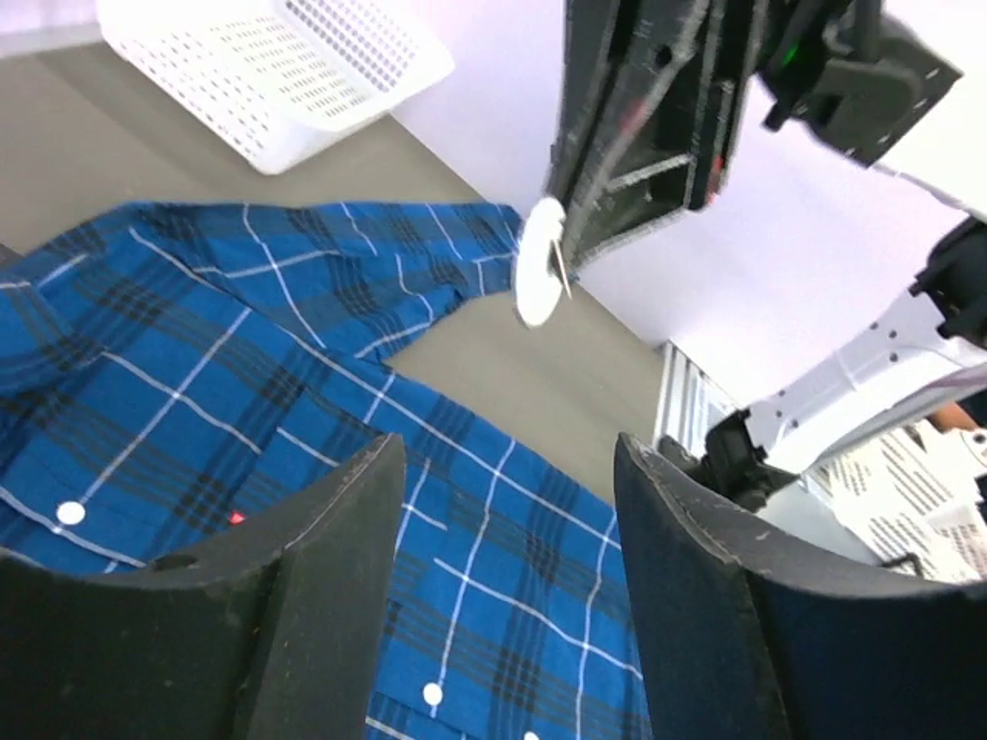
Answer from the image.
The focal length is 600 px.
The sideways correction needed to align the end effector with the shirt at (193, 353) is 220 millimeters left.
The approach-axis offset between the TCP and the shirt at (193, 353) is 198 millimeters.
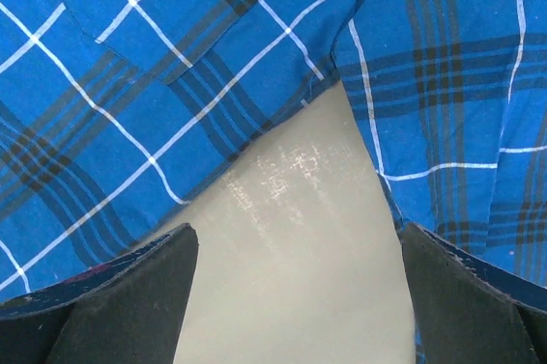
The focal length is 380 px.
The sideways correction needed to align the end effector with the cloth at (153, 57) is 96 millimeters left.
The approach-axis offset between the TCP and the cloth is 134 millimeters.
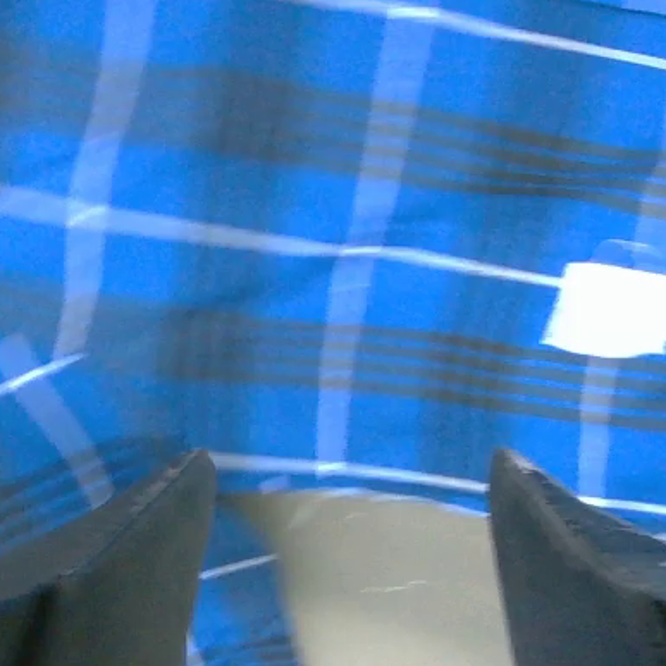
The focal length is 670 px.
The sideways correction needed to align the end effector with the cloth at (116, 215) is 102 millimeters left.
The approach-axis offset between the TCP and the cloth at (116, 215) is 165 millimeters.
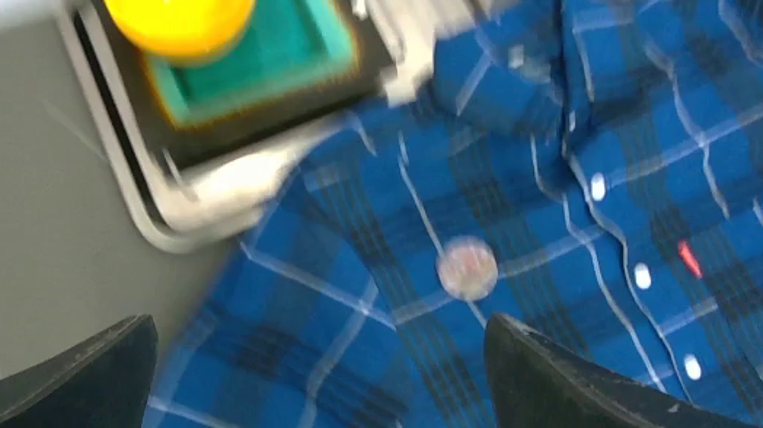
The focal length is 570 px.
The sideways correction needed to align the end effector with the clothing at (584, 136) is 215 millimeters right.
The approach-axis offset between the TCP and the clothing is 285 millimeters.
